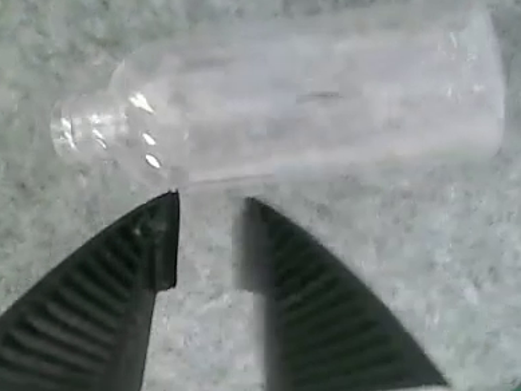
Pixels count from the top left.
What length does the bottle at (x=399, y=85) have? In mm, please. Just the number. Answer: 137
